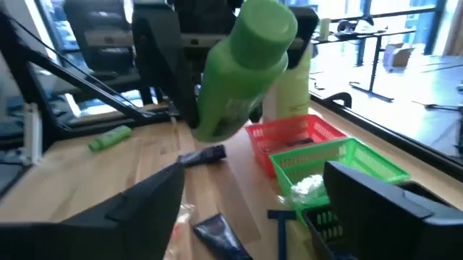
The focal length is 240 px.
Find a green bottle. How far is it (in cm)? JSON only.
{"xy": [247, 61], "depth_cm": 9.1}
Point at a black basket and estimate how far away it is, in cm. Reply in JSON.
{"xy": [320, 219], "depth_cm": 26.4}
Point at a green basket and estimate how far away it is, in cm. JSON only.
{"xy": [299, 162], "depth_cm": 37.4}
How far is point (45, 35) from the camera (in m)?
2.54
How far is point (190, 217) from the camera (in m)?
0.33
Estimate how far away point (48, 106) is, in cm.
56.8
